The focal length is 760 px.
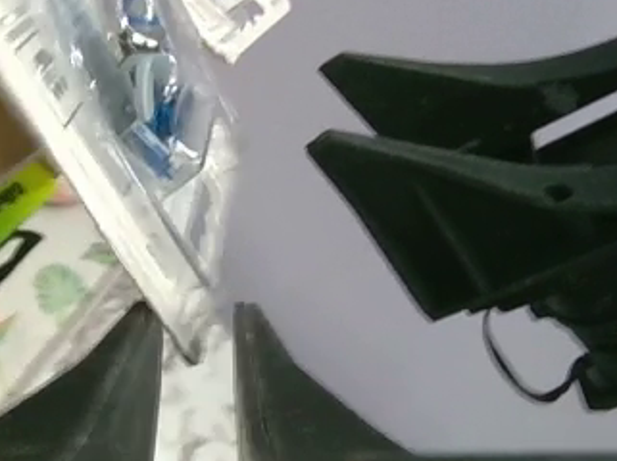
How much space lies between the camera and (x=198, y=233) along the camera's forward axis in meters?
0.167

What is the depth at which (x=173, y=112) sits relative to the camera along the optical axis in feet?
0.594

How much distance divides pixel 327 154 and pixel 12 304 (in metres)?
0.495

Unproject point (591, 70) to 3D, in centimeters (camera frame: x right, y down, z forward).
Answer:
(10.6, -6.1, 29.6)

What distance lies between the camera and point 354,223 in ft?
2.866

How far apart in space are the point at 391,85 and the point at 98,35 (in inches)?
6.17

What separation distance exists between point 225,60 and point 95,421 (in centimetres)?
16.8

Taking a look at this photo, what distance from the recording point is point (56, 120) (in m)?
0.142

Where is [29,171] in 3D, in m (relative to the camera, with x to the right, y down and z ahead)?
(-0.145, -0.031, 0.378)

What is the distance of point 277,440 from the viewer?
0.257ft

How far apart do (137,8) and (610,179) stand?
6.20 inches

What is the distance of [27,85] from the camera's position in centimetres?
13.9

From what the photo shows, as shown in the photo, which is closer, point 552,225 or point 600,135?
point 552,225

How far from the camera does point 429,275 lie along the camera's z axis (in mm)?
277

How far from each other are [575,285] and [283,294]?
2.182 feet

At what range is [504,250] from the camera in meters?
0.265

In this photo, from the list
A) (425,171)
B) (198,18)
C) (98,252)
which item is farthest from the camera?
(98,252)

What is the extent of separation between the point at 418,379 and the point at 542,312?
640 millimetres

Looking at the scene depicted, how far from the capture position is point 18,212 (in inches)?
14.09

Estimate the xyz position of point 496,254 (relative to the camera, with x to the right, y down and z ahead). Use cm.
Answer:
(6.4, 0.8, 26.6)

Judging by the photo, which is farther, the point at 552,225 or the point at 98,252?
the point at 98,252

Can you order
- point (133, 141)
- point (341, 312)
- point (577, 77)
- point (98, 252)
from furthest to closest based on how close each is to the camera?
1. point (341, 312)
2. point (98, 252)
3. point (577, 77)
4. point (133, 141)

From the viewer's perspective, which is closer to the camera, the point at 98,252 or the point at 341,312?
the point at 98,252
